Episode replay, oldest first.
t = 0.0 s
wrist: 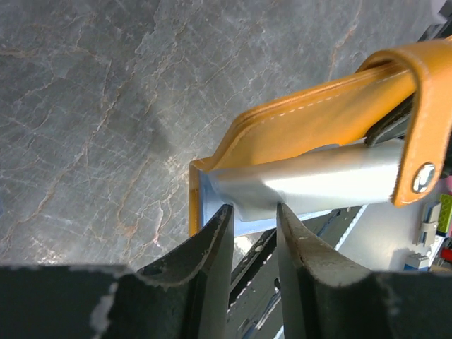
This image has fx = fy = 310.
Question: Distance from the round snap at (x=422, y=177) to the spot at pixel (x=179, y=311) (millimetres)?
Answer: About 73 millimetres

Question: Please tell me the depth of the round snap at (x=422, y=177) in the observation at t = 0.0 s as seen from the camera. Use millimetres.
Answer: About 81 millimetres

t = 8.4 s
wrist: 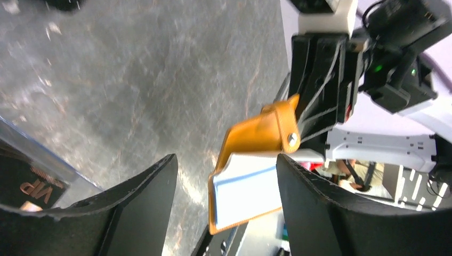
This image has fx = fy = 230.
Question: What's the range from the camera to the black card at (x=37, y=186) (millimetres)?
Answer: About 157 millimetres

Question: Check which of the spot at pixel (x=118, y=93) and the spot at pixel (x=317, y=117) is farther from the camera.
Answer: The spot at pixel (x=317, y=117)

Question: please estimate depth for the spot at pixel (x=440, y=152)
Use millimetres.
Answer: About 427 millimetres

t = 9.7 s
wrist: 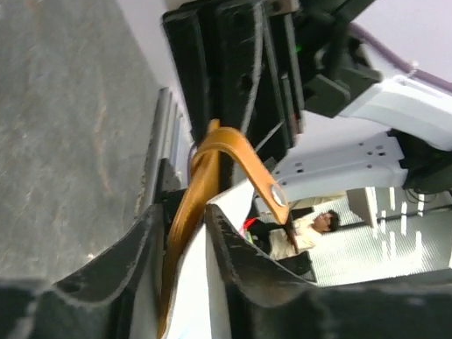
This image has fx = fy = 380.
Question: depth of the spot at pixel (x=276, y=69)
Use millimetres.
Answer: About 225 millimetres

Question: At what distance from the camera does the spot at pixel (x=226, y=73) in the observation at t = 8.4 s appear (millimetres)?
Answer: About 406 millimetres

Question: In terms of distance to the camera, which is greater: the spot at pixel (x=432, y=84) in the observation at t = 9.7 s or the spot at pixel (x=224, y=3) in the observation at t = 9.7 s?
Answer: The spot at pixel (x=432, y=84) in the observation at t = 9.7 s

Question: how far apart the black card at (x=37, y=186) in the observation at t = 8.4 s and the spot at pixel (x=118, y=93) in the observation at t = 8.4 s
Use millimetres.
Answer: About 106 millimetres

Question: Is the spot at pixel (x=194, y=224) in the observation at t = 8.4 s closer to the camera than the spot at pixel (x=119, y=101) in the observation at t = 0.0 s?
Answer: No

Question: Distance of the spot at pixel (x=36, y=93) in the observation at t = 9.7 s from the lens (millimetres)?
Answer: About 343 millimetres

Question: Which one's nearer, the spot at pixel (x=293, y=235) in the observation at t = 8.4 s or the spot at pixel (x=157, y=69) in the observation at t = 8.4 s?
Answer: The spot at pixel (x=293, y=235) in the observation at t = 8.4 s

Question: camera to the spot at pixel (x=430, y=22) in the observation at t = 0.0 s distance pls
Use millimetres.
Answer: About 536 millimetres

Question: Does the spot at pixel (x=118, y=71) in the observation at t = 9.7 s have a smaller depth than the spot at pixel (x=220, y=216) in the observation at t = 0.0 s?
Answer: No

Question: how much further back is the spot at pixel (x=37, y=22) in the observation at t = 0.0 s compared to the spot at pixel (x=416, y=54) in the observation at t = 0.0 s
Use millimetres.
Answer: About 146 millimetres

